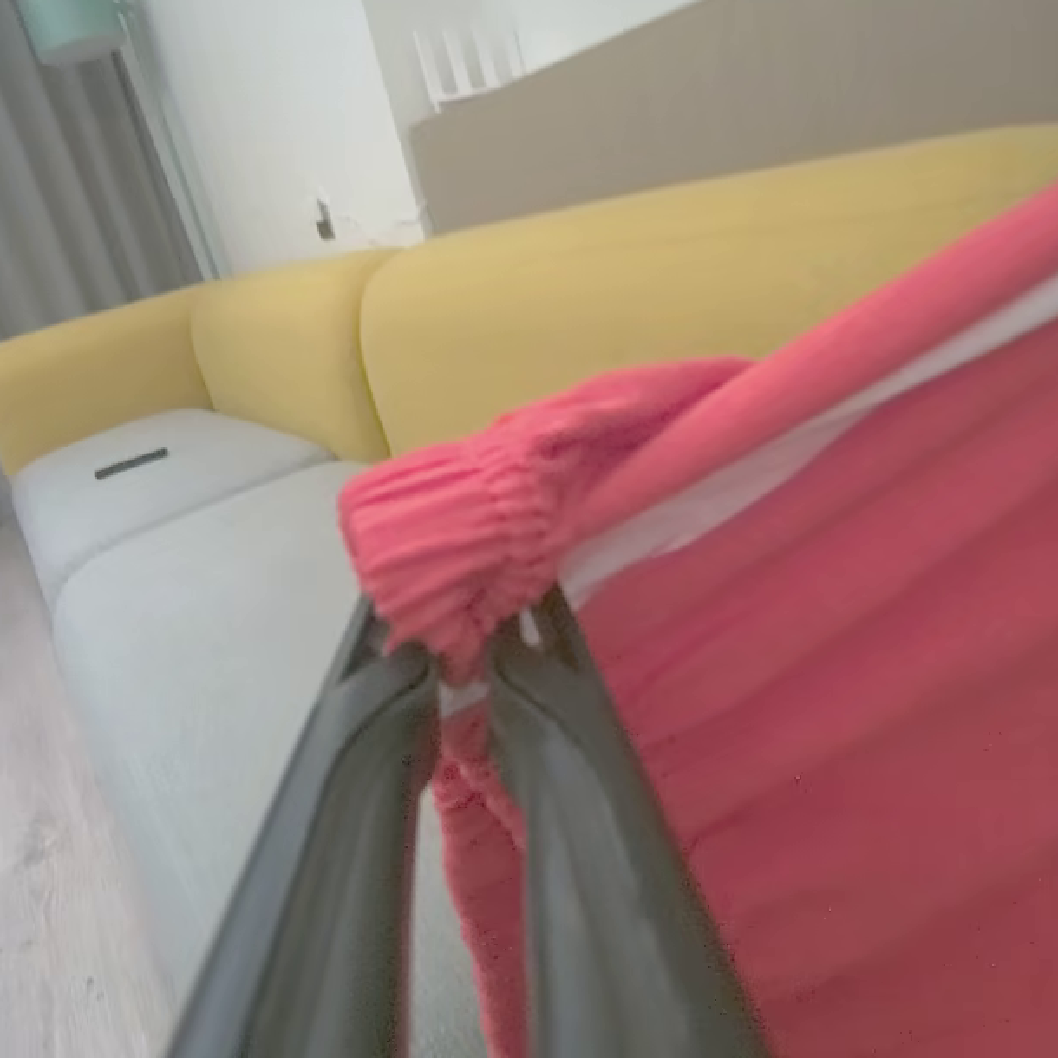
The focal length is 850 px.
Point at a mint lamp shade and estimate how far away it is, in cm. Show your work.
Location: (70, 13)
Opposite edges: (24, 30), (125, 2)
Size in pixels = sqrt((125 - 24)**2 + (30 - 2)**2) = 105 px
True size ~ 32.1 cm
Distance from the camera = focal length * true size / size in pixels = 850 * 32.1 / 105 = 259.9 cm
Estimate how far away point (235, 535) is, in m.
1.191
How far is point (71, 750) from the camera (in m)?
1.478
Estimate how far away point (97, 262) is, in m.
3.247
